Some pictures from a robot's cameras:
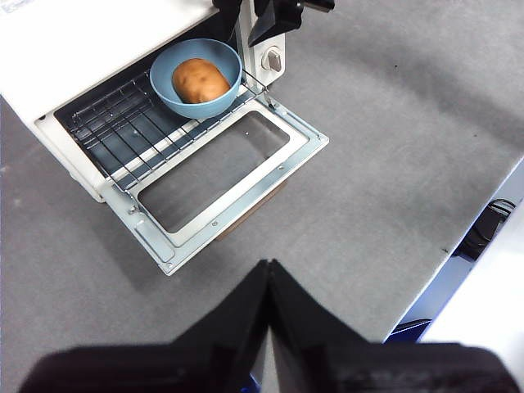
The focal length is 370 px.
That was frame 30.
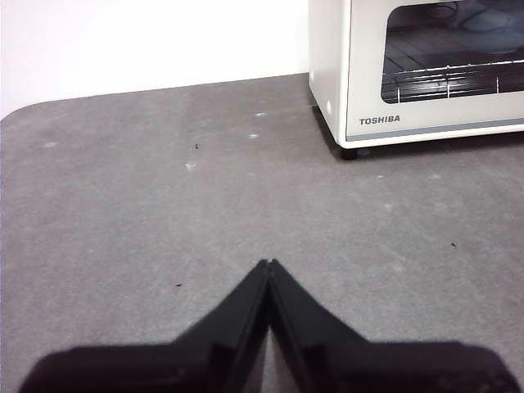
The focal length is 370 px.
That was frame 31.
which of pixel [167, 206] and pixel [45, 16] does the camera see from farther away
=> Pixel [45, 16] lies farther out.
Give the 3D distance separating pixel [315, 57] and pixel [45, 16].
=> Best guess: 455mm.
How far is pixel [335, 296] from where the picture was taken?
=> 266mm, roughly.
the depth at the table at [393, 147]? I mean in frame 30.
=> 583mm from the camera.
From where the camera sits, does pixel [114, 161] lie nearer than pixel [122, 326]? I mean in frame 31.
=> No
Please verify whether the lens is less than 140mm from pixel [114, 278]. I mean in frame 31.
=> No
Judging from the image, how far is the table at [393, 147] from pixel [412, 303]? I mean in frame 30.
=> Around 241mm, point to point.
